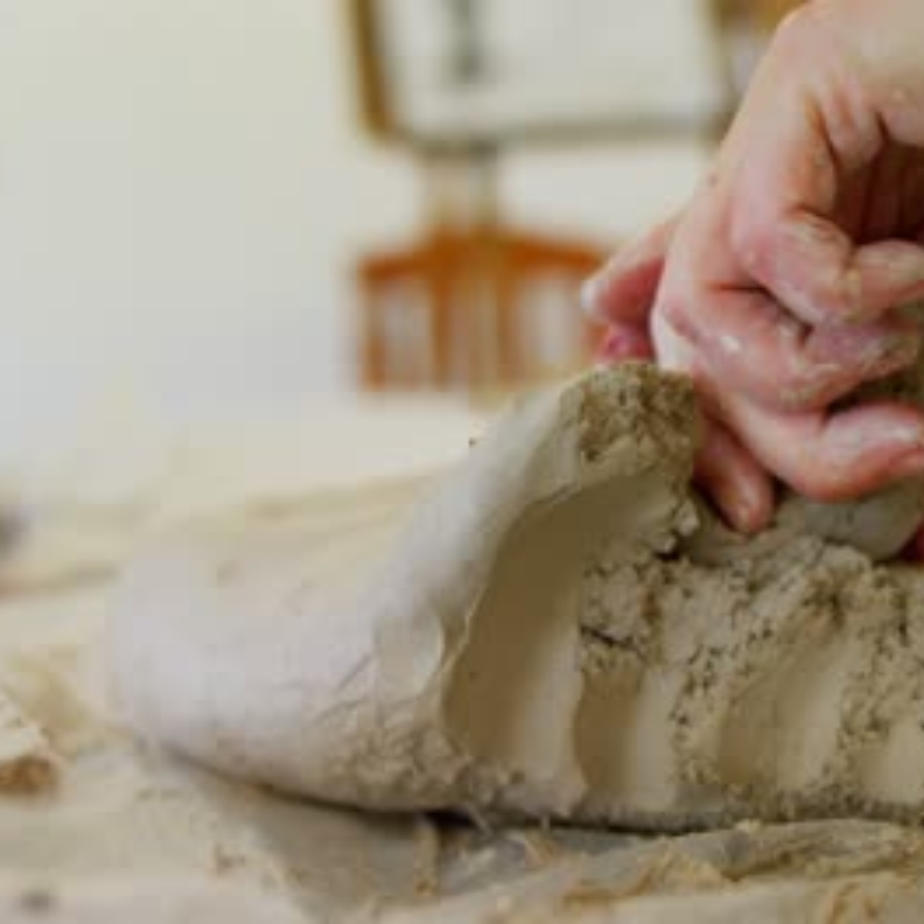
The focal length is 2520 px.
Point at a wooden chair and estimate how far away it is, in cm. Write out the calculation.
Position in the image: (474, 309)
Endpoints: (362, 327), (600, 264)
Apparent size = √((600 − 362)² + (327 − 264)²) = 246 px
Real size ≈ 38.0 cm
Depth = focal length × real size / apparent size = 2520 × 38.0 / 246 = 389.3 cm
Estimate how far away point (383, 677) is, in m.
1.27
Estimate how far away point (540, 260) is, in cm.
396.3
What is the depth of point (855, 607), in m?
1.32
